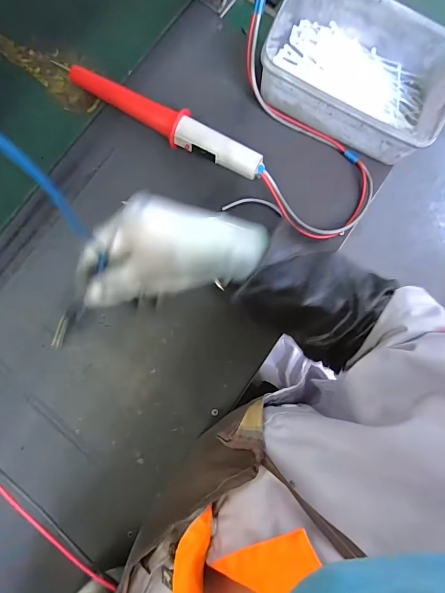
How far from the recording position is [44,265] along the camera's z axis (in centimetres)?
41.6

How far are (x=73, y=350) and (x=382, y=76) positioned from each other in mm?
526

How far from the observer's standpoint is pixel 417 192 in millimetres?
1277

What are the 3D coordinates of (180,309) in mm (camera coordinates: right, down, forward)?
(-50, 16, 423)

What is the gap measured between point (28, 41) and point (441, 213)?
51.99 inches

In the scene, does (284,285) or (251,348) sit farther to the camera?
(251,348)

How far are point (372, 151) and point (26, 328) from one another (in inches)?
18.69

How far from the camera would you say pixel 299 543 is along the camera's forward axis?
179 mm

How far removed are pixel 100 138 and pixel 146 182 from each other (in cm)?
7.7

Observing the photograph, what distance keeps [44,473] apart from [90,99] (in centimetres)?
44.7

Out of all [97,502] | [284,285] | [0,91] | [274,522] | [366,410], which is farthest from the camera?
[0,91]

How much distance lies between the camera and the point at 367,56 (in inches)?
18.47

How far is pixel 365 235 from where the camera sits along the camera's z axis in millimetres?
1472

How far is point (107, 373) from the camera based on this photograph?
416 millimetres

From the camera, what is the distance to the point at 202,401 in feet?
1.364

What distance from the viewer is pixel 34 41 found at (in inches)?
18.03

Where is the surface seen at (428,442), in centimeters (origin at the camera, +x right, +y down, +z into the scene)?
(10.1, 7.2, 16.7)

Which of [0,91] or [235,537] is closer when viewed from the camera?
[235,537]

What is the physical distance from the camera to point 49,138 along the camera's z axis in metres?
0.446

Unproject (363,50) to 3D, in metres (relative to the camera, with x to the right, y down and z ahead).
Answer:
(0.187, -0.325, 0.470)

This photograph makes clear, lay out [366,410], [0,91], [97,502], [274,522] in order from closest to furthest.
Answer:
1. [274,522]
2. [366,410]
3. [97,502]
4. [0,91]

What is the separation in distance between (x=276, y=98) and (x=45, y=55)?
29.6cm

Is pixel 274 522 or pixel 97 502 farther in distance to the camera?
pixel 97 502
